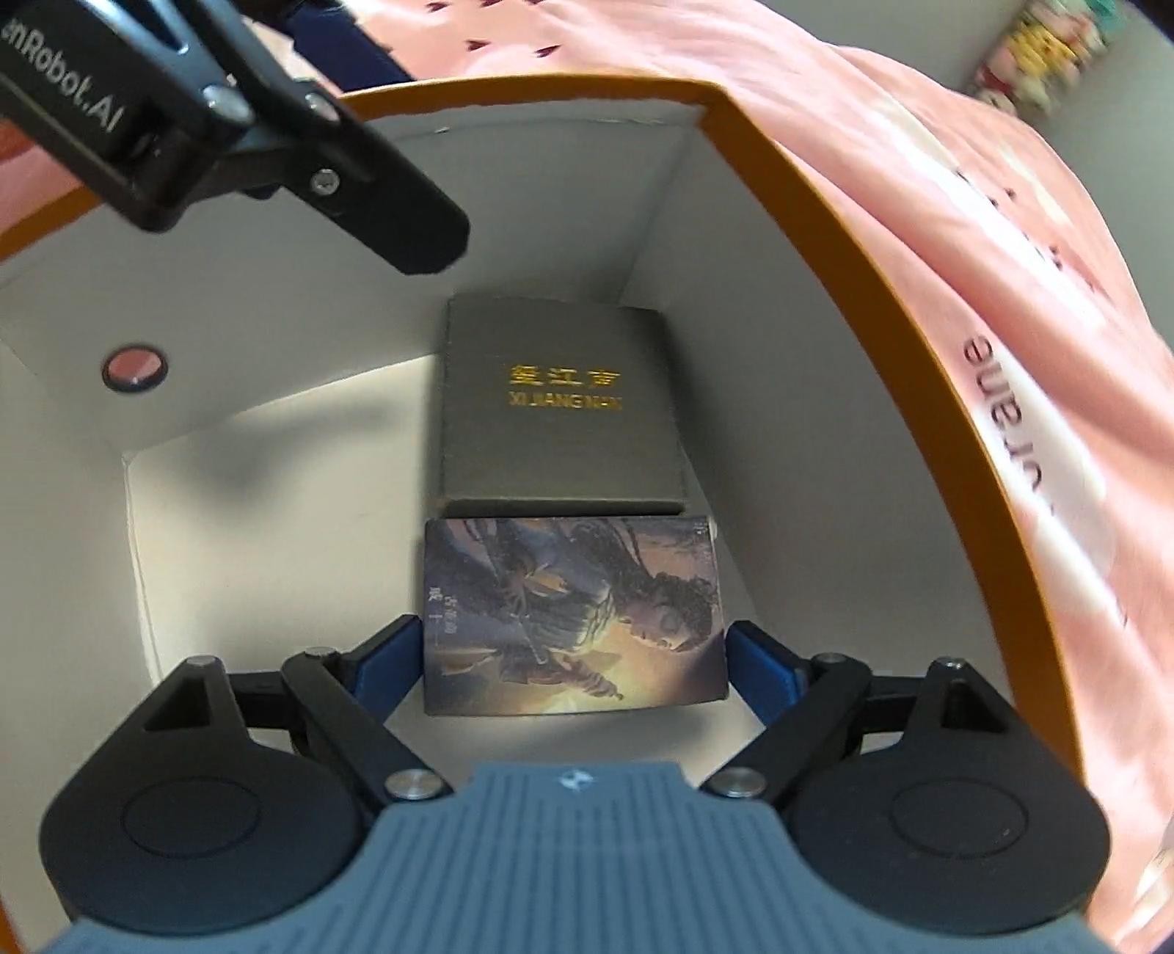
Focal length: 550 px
the picture card box at x=544, y=614 tip-to-tip length (cm) = 7.4
direct distance the picture card box at x=544, y=614–the dark case at x=556, y=405 (cm) = 6.5
width of the picture card box at x=544, y=614 (cm) = 4.9
